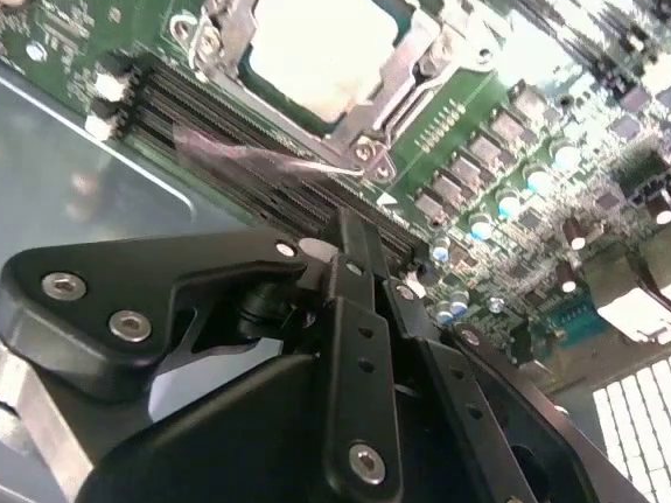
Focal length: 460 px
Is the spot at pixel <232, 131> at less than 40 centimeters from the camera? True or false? true
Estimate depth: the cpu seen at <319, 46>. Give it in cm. 16
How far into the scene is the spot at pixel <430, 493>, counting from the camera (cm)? 7
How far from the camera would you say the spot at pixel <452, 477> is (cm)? 7
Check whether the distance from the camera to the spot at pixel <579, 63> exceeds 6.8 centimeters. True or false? true
